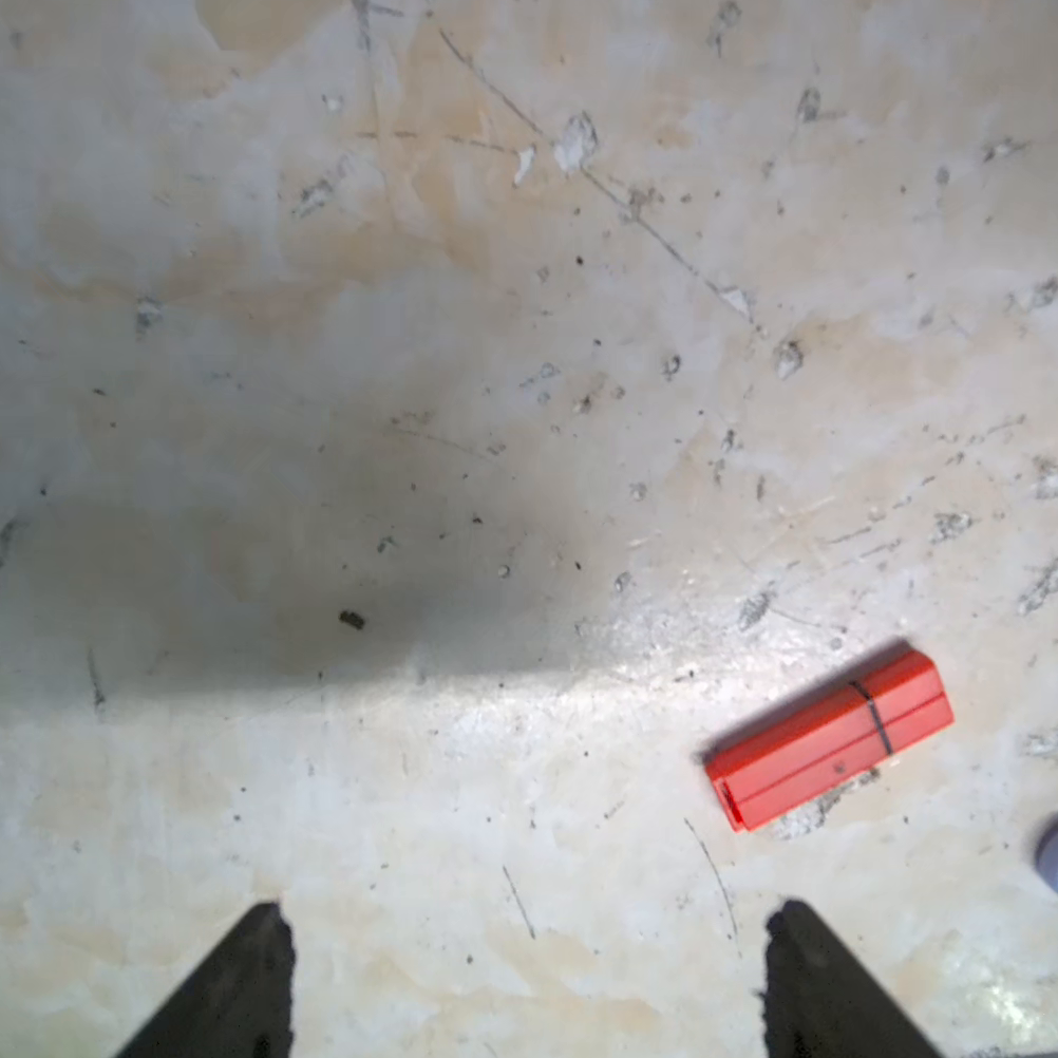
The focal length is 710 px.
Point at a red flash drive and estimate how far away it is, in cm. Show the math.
Location: (845, 726)
Opposite edges: (717, 796), (939, 678)
Size in pixels = √((939 - 717)² + (796 - 678)²) = 251 px
Physical size ≈ 5.6 cm
Depth = focal length × physical size / size in pixels = 710 × 5.6 / 251 = 15.8 cm
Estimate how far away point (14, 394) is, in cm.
13.5
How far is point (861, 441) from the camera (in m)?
0.152
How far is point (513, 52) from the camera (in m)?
0.131
